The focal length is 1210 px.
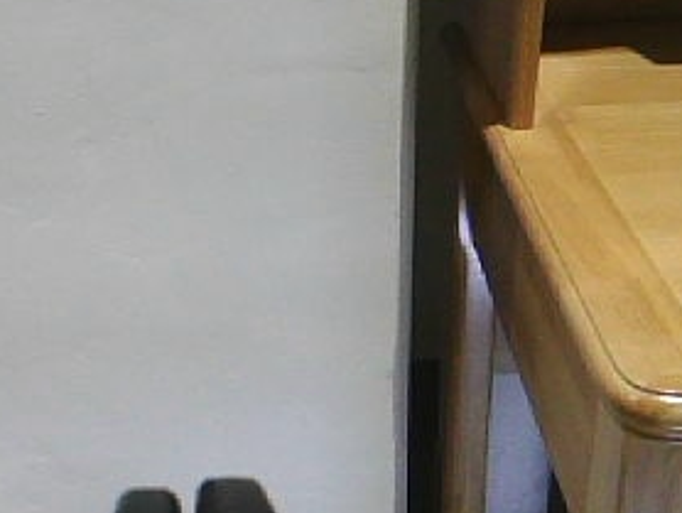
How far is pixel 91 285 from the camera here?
0.806 metres

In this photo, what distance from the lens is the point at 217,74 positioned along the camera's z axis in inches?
29.39

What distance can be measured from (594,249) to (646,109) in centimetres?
20.2

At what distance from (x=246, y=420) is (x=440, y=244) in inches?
9.54

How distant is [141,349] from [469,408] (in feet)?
1.130

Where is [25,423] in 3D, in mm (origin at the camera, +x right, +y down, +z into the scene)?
(-224, 120, 851)

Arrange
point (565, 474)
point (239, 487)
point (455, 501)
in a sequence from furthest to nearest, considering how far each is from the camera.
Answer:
point (455, 501) > point (565, 474) > point (239, 487)

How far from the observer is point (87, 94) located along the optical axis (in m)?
0.747

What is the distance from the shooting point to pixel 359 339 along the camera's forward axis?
0.835 m

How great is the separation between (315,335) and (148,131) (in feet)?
0.599

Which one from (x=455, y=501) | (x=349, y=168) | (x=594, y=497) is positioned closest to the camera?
(x=594, y=497)

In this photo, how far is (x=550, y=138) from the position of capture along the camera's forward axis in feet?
2.504

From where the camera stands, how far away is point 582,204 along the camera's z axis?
67.6 centimetres

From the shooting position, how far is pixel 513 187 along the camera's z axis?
0.715m

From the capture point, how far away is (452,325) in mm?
1020

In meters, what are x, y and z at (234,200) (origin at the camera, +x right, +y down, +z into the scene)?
(-0.068, -0.036, 0.784)

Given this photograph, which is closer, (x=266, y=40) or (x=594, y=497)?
(x=594, y=497)

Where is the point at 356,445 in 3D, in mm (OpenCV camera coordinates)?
(11, 135, 873)

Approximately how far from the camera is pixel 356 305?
32.42 inches

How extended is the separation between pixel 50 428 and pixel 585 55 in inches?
18.24

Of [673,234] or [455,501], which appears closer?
[673,234]

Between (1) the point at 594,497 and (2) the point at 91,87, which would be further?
(2) the point at 91,87

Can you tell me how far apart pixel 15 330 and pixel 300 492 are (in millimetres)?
239
